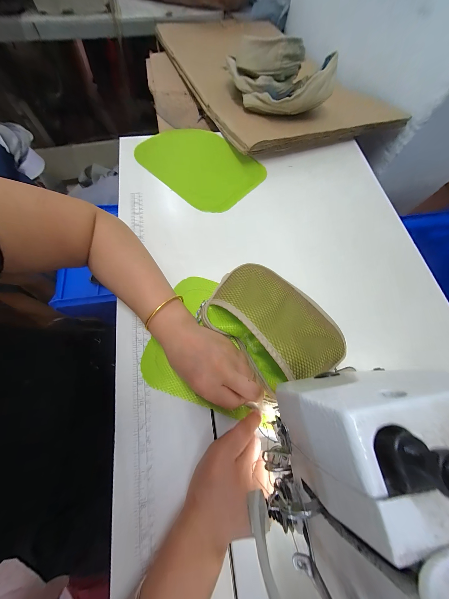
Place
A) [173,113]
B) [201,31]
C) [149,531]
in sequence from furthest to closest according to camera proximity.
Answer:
1. [201,31]
2. [173,113]
3. [149,531]

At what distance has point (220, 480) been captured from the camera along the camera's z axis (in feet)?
0.596

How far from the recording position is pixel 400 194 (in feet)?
2.231

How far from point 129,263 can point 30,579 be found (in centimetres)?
121.4

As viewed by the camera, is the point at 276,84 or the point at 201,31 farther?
the point at 201,31

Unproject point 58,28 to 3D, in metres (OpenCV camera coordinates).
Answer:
(-0.503, -0.824, 0.612)

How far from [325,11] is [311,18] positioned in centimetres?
8.5

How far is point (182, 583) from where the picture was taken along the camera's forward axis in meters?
0.167

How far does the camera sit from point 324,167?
42.6 cm

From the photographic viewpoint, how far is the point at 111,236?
0.266m

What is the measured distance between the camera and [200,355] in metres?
0.224

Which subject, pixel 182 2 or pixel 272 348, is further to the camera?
pixel 182 2

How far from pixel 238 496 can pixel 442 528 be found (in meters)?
0.159

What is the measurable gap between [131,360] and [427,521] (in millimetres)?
295

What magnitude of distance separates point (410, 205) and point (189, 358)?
100.1cm

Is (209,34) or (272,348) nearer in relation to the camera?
(272,348)

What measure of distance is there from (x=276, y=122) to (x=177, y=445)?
2.026 feet

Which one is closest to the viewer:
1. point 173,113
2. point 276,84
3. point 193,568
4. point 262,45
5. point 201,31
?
point 193,568

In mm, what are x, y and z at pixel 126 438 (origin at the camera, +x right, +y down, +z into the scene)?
(-120, 171, 247)

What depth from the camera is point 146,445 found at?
9.75 inches

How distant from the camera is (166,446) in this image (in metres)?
0.251

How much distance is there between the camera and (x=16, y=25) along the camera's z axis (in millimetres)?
574

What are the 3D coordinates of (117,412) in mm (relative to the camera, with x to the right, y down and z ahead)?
(-137, 143, 257)
